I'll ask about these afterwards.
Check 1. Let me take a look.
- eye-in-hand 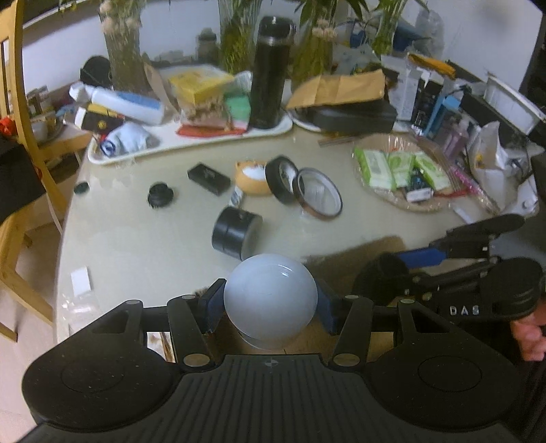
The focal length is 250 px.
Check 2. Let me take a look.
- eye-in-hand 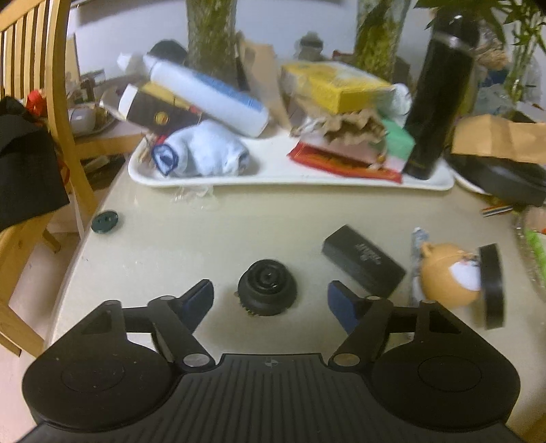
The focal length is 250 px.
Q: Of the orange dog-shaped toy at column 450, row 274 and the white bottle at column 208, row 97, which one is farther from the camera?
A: The white bottle
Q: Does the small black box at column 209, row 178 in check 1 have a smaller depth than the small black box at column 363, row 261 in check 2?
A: No
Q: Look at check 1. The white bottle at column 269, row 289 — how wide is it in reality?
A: 49 millimetres
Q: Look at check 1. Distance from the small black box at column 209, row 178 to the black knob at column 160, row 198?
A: 80 millimetres
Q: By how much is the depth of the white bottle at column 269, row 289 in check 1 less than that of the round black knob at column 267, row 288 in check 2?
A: 32 millimetres
